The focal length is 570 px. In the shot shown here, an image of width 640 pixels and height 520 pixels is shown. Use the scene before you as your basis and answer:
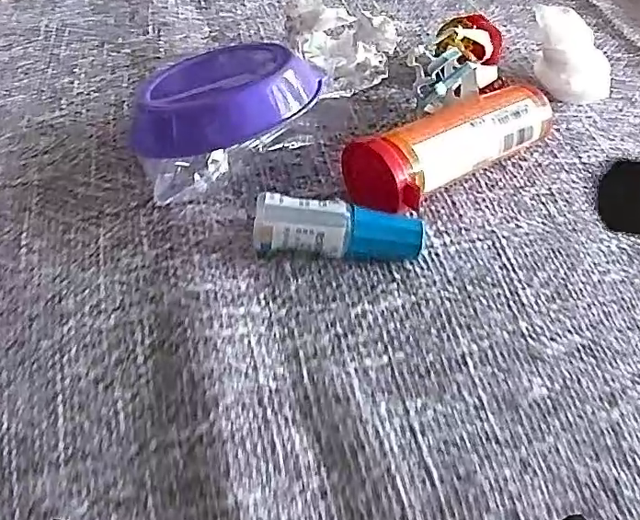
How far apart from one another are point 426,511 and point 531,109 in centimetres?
16.8

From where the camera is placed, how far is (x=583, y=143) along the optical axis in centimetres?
25.3

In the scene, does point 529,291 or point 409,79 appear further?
point 409,79

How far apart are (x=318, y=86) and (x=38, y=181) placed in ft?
0.389

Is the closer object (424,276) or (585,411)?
(585,411)

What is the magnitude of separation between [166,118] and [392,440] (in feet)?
0.418

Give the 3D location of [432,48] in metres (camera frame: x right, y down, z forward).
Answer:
(0.050, -0.098, 0.244)

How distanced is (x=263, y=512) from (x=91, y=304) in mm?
90

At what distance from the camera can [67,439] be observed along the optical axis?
148 mm

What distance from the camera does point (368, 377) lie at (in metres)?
0.167

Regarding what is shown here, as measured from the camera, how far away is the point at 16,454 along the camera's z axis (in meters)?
0.143

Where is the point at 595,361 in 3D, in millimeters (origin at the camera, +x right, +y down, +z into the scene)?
(95, 32, 177)

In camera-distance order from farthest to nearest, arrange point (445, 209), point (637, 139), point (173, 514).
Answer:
point (637, 139) > point (445, 209) > point (173, 514)

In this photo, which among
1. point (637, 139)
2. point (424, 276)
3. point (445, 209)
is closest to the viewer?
point (424, 276)

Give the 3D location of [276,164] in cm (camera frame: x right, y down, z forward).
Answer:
(-1.7, -3.8, 22.3)

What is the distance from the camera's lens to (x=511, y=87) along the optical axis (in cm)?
22.8

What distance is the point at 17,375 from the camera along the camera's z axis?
0.159 m

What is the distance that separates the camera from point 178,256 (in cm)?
18.8

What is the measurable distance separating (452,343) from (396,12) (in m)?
0.224

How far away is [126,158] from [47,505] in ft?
0.459

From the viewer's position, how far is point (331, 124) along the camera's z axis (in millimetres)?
241

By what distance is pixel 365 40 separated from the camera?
243 millimetres

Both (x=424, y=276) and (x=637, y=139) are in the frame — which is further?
(x=637, y=139)
